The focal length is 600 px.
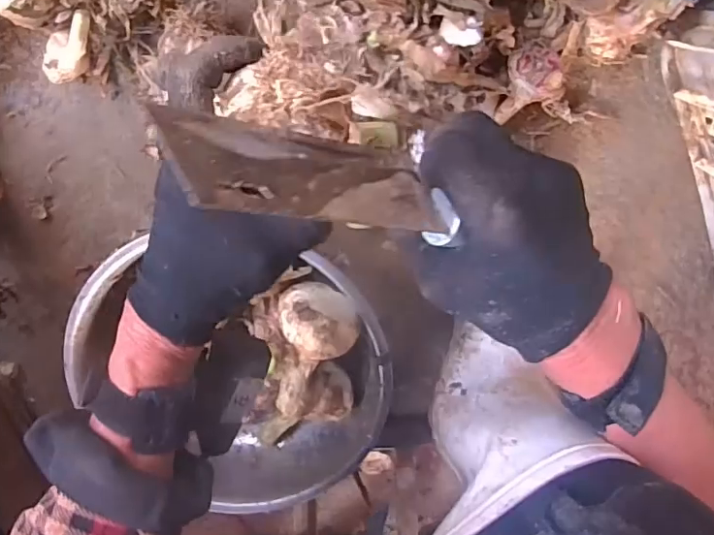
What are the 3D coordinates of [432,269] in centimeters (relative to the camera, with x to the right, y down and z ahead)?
(3.4, 0.1, 26.4)

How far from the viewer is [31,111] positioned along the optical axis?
46.8cm

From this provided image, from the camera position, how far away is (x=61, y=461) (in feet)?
0.814

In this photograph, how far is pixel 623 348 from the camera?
26.6 cm

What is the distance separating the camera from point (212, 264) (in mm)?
248

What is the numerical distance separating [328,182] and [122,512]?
18.1 cm

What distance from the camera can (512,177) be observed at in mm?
229

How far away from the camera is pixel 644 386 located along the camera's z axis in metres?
0.261

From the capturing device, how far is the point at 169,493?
0.269 m

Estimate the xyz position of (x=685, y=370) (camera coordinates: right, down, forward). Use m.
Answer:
(0.373, 0.117, 0.590)

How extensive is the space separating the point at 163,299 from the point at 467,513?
0.637ft

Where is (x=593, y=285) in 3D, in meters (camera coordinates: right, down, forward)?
(0.112, 0.010, 0.265)

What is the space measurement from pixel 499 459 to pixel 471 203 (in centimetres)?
15.4

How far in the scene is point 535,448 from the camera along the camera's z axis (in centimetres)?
30.3

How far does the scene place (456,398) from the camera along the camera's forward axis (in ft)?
1.477
